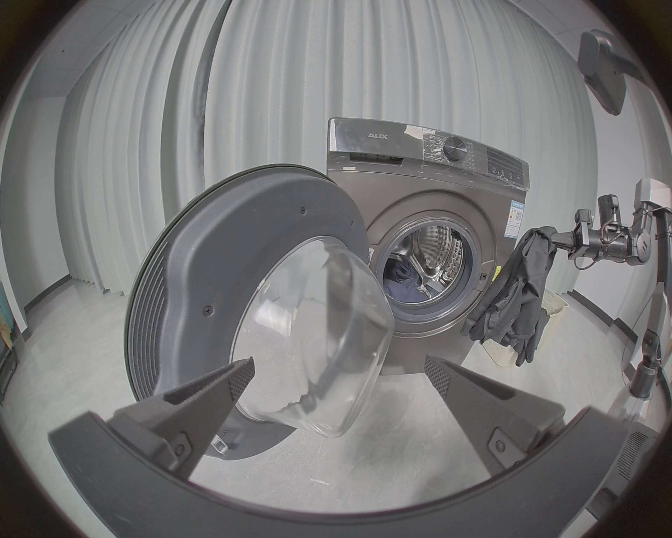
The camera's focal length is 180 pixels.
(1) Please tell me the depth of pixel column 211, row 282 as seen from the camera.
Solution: 11.4 cm
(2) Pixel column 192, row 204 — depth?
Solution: 10.7 cm
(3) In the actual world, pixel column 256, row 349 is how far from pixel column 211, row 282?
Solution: 7.8 cm
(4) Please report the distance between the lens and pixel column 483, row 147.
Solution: 32.8 cm
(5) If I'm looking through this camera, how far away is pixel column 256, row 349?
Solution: 15.3 cm
